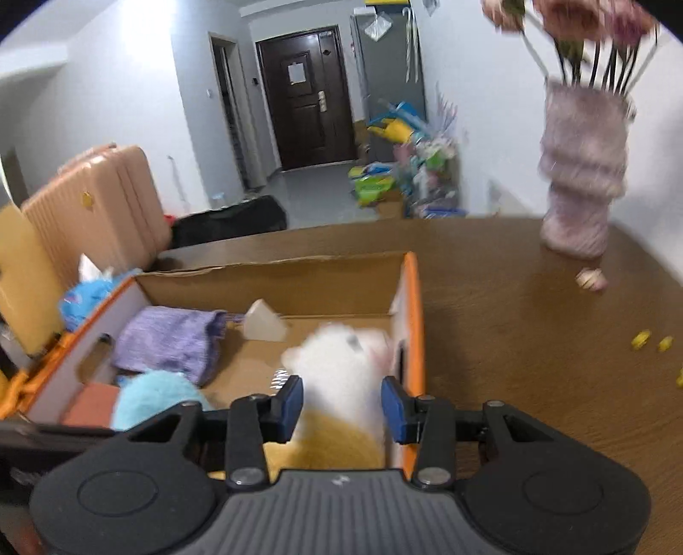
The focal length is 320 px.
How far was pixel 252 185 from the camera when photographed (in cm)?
357.5

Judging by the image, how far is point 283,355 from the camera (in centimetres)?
28.6

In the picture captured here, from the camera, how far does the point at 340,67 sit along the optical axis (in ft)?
11.331

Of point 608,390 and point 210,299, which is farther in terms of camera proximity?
point 210,299

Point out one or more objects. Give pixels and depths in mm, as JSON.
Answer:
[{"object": "peach suitcase", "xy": [98, 200], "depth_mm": 359}, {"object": "brown table", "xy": [533, 341], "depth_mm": 254}]

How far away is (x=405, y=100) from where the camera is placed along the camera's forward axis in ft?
7.617

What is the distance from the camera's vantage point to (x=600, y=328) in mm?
245

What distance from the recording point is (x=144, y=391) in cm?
19.9

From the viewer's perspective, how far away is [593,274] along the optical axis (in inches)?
11.74

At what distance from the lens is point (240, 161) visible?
3.241 metres

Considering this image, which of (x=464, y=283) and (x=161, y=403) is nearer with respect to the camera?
(x=161, y=403)

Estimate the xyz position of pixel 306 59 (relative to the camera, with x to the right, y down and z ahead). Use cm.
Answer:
(-49.8, -344.6, 338.6)

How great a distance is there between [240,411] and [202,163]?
2934 mm

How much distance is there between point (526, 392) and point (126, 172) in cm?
60.8

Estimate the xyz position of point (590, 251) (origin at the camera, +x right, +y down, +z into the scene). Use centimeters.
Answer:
(34.6, -7.9, 33.8)

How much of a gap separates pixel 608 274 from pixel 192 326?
1.671 ft

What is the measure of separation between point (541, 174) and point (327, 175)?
149.81 inches

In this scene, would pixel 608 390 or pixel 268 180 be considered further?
pixel 268 180
